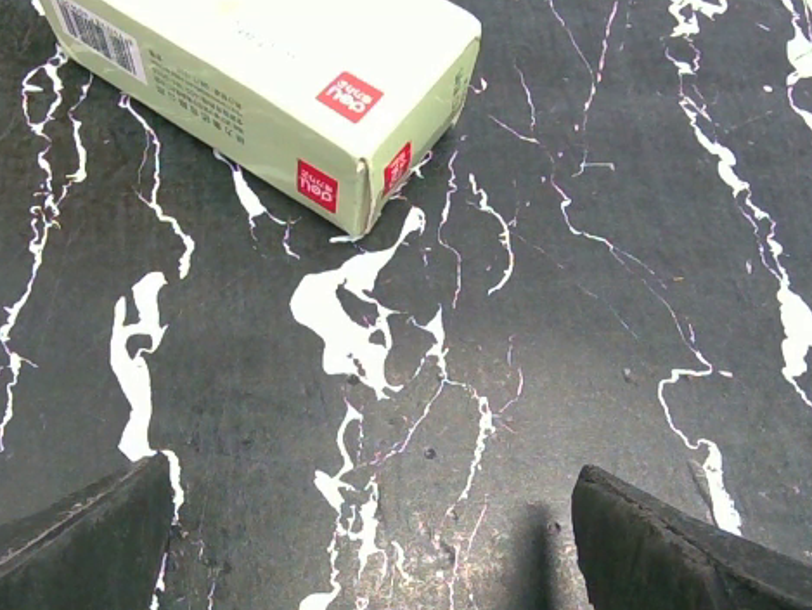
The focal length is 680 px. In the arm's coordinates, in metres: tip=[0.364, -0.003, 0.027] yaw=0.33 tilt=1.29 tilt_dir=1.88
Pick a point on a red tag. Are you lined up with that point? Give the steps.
Red tag: pixel (347, 96)
Going straight down, the gripper lands at: (359, 493)
Offset right in the picture ≈ -0.007 m
Offset up in the picture ≈ 0.087 m
Picture right, in the arm's axes = (cos(yaw), sin(yaw)) = (cos(0.33), sin(0.33)) = (0.946, 0.324)
Picture up, in the arm's axes = (-sin(yaw), cos(yaw)) = (-0.324, 0.946)
Move = offset right × picture right + offset up × picture up = -0.007 × (0.946, 0.324) + 0.087 × (-0.324, 0.946) = (-0.035, 0.080) m
Target = tip + move = (0.364, -0.003) + (-0.035, 0.080) = (0.329, 0.077) m
Length of the move = √((-0.035)² + 0.080²) = 0.087 m
Lined up (within 0.02 m)? 0.087 ≥ 0.02, so no
